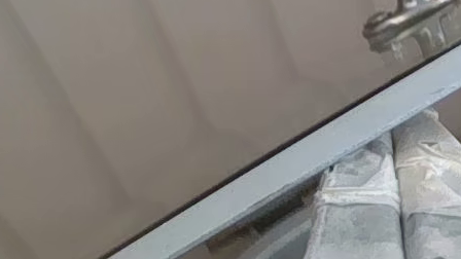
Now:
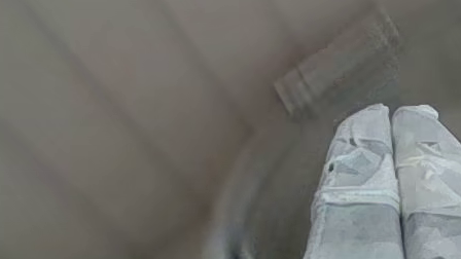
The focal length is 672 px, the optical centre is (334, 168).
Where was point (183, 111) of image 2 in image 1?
[77, 218]
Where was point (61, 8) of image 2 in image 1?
out of view
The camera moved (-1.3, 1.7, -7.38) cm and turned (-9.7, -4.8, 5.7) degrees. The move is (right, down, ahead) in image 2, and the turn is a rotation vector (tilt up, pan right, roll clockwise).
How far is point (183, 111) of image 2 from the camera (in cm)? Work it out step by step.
In image 1: (77, 218)
Lens distortion: small
With the camera's turn undone = (77, 218) rotated by (9.7, 4.8, -5.7) degrees = (140, 126)
Shift in x = 140 − 183 = -43 px
Pixels from centre = 140 − 334 = -194 px
Depth = (focal length × move right − pixels from centre × move ahead) / shift = (672 × (-1.3) − (-194) × (-7.38)) / (-43) = (-873.6 − 1431.72) / (-43) = -2305.32 / (-43) = 53.6 cm
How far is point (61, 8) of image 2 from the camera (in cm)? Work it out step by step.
In image 1: out of view, so can't triangulate
Estimated depth ≈ 44.3 cm
